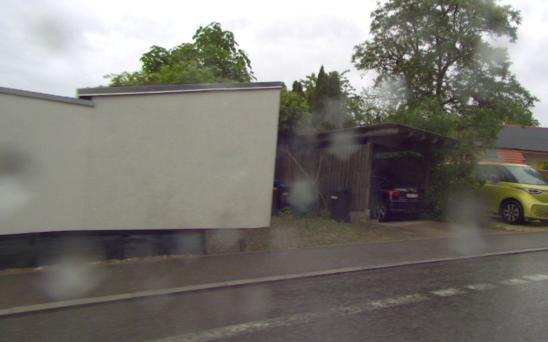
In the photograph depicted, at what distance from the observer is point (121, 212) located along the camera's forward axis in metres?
6.31

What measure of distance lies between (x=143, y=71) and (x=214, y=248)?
16.9ft

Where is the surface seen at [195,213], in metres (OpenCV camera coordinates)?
(-1.31, 0.67, 6.88)

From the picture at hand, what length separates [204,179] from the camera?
6.95 meters

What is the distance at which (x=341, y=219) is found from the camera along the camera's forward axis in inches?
428

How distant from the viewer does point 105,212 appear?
6.21m

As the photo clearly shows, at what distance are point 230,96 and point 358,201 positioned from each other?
5426 mm

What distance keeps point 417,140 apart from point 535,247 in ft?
14.0

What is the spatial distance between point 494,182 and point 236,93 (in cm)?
976

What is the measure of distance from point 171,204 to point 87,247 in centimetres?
134

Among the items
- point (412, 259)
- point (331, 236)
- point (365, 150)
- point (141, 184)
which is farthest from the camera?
point (365, 150)

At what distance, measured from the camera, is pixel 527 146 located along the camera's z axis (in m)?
34.9

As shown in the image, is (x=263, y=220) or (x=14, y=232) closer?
(x=14, y=232)

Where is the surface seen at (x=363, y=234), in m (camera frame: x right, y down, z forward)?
(1.94, 1.33, 8.83)

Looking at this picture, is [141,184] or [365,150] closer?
[141,184]

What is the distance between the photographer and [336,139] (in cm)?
1279

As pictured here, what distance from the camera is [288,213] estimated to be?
11.7 m

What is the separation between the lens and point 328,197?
11.3 meters

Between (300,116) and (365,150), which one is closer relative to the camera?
(365,150)

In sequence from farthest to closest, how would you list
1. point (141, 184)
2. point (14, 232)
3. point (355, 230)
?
point (355, 230) > point (141, 184) > point (14, 232)

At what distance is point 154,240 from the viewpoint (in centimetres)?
648

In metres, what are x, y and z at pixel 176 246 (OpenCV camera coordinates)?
(-1.57, 1.16, 6.66)

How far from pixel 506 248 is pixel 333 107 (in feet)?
30.8
